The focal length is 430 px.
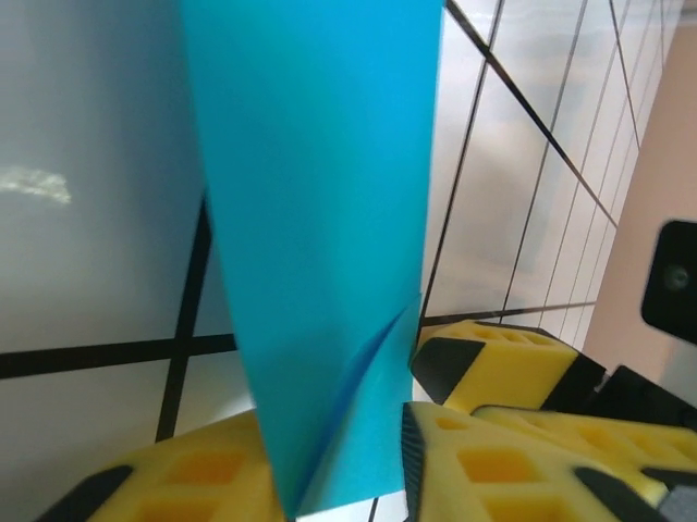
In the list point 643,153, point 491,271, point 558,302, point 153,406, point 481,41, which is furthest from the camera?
point 643,153

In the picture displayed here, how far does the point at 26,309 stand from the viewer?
0.201ft

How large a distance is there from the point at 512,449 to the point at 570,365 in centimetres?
10.8

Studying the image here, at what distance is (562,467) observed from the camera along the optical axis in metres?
0.064

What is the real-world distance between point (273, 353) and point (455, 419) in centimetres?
3.6

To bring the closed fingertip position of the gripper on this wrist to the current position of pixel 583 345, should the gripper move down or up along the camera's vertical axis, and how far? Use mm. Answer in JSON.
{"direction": "down", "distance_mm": 72}

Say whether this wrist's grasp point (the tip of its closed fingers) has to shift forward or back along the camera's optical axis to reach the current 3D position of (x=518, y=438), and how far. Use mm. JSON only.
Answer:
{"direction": "back", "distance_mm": 21}

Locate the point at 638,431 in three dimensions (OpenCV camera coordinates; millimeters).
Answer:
(76, 44, 111)

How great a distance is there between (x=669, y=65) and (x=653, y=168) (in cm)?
14.0

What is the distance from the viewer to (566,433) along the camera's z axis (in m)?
0.105

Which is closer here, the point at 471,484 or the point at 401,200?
the point at 471,484

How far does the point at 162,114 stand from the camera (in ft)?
0.228

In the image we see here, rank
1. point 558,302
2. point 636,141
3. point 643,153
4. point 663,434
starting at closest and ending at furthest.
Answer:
point 663,434
point 558,302
point 636,141
point 643,153

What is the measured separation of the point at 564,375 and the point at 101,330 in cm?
15.6

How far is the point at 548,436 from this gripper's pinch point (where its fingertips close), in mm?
46

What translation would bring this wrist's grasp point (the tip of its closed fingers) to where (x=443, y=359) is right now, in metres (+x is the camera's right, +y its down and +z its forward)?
(0.033, 0.000, 0.058)

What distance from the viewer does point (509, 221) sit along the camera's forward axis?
8.45 inches

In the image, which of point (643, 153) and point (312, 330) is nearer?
point (312, 330)

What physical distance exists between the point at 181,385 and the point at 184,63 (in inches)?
2.33

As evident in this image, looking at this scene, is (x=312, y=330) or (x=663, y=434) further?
(x=663, y=434)

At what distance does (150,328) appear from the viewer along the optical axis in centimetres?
7.7

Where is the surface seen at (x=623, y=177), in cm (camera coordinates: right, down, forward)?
(31.7, -9.8, 48.8)

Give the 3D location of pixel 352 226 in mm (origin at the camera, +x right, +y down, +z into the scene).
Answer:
(1, -9, 102)

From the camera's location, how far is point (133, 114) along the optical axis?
66mm

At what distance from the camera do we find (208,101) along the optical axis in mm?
64

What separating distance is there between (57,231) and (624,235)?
68.1 cm

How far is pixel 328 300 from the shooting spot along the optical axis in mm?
93
